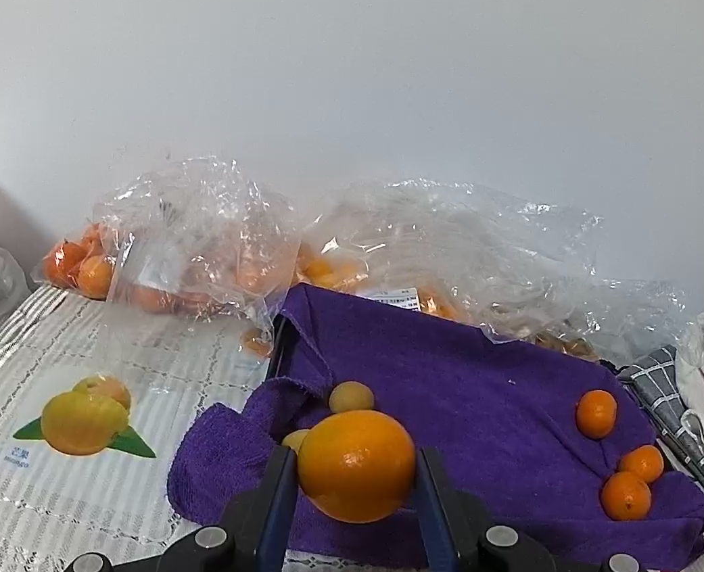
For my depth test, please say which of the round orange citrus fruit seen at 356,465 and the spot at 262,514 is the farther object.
the round orange citrus fruit seen at 356,465
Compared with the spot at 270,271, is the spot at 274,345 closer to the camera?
yes
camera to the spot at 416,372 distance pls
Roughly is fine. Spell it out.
thirty-three centimetres
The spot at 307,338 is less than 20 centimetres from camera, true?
no
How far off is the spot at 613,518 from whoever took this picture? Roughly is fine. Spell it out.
twenty-one centimetres
